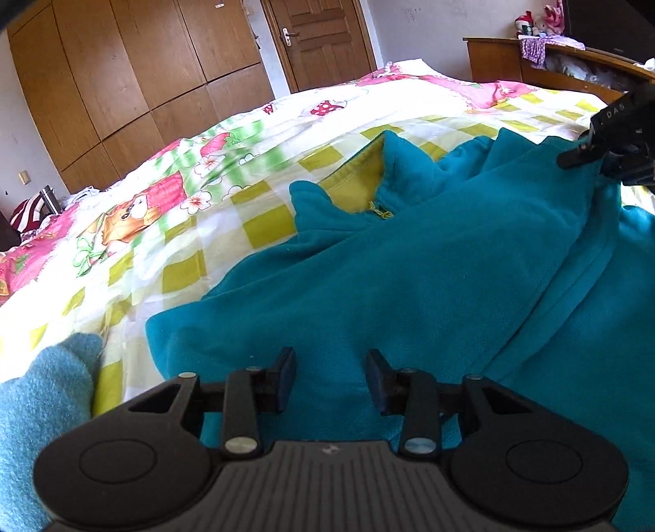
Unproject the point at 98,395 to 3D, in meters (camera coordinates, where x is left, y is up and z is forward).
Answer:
(0.216, -0.105, 0.209)

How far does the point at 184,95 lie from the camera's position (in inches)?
63.72

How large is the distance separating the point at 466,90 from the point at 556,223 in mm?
531

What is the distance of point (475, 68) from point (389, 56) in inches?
63.75

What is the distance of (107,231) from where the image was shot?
0.448 meters

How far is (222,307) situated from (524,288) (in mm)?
211

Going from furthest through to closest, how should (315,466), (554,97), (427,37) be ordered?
(427,37)
(554,97)
(315,466)

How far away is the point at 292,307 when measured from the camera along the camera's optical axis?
0.641ft

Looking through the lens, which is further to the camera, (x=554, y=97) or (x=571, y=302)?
(x=554, y=97)

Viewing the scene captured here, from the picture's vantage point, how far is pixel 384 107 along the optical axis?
498 millimetres

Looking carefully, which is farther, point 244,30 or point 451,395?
point 244,30

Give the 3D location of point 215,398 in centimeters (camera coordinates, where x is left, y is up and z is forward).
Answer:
(3.8, -3.8, 9.2)

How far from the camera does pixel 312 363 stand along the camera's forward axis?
16.7cm

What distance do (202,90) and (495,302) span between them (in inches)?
87.60

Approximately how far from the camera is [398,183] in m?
0.291

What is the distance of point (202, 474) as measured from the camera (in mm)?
48

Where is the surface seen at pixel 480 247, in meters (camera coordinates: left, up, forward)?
(-0.107, 0.026, 0.197)

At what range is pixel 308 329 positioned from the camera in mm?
180

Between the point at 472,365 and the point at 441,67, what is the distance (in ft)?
8.617

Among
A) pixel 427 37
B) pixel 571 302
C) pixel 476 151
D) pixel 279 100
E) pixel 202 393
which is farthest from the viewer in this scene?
pixel 427 37

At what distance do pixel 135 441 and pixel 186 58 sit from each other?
89.89 inches

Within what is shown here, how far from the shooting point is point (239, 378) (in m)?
0.093

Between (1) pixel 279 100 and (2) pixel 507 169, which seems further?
(1) pixel 279 100
